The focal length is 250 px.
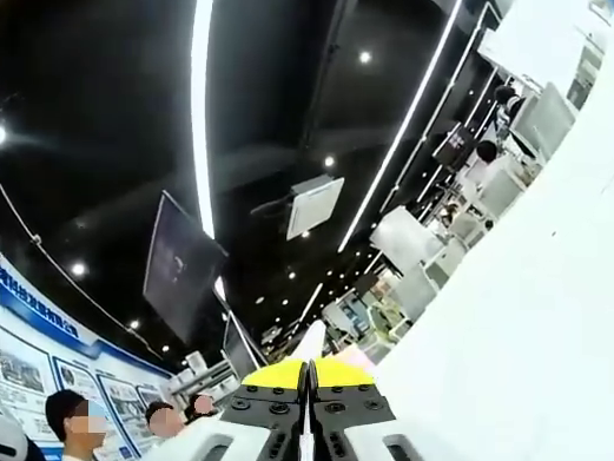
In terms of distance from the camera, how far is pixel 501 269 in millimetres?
356

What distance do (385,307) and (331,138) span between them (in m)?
2.283

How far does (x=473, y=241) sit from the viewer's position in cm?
281.1

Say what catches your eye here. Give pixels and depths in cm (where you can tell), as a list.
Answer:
- broad white sheet [542, 316]
- hanging screen [179, 275]: 82.8 cm

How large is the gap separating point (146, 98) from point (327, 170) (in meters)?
2.689

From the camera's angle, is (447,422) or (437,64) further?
(437,64)

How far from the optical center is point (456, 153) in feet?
7.931

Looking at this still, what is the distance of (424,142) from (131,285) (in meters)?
6.141

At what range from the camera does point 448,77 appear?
376.0cm

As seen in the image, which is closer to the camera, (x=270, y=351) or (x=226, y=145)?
(x=226, y=145)

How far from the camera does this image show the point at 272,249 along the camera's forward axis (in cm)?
416.8

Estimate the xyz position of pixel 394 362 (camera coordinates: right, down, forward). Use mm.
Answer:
(196, 292, 473)

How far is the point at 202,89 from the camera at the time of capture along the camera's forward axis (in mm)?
1438

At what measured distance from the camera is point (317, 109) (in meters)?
2.753

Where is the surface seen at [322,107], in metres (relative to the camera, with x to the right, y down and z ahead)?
(0.185, -1.507, 2.777)

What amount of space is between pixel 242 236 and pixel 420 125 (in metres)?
4.066

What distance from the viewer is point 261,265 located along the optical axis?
425.7cm

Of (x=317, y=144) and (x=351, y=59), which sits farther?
(x=317, y=144)
